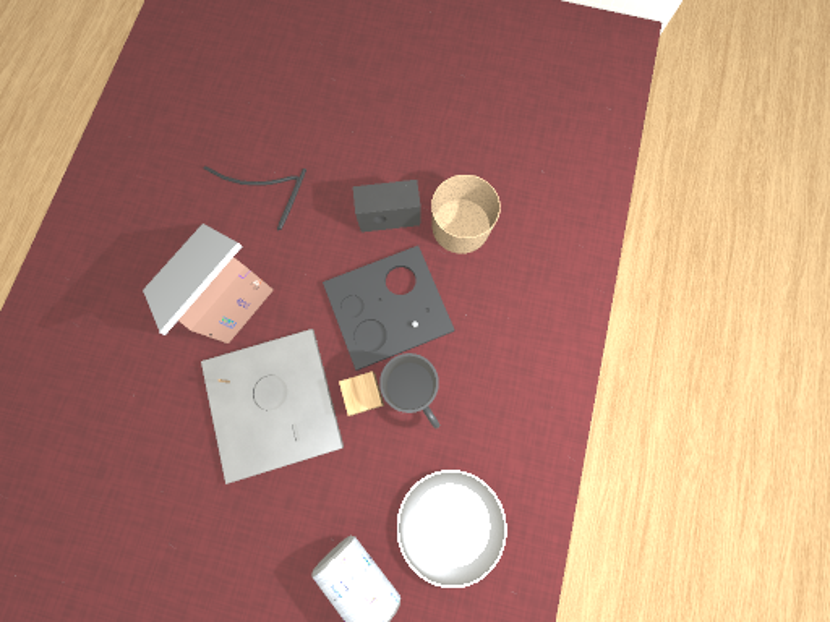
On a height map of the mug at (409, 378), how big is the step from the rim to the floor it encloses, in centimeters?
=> 9.4
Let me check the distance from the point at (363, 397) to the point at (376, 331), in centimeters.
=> 11.8
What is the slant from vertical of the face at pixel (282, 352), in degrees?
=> 90
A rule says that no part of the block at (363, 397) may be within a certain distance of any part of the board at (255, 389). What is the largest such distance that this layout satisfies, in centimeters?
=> 2.5
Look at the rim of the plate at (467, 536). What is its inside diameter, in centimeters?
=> 15.4
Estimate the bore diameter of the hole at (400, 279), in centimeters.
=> 5.1
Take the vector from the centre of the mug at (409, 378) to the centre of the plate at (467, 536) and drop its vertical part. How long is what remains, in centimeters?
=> 21.3
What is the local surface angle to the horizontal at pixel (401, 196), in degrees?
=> 0
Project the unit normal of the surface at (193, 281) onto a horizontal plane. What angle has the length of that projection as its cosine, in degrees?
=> 45
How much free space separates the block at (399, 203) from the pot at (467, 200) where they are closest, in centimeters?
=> 1.7
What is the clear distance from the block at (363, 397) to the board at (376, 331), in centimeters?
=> 1.3
